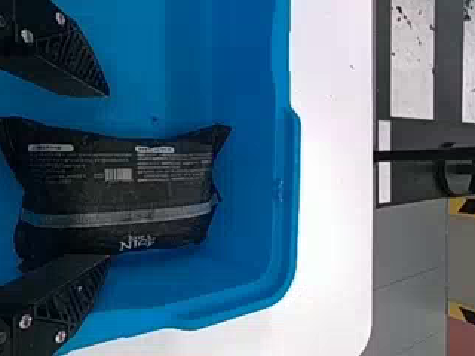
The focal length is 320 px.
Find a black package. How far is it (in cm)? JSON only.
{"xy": [120, 195], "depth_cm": 18.3}
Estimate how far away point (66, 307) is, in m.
0.13
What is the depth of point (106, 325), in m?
0.15
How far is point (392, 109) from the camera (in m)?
1.62
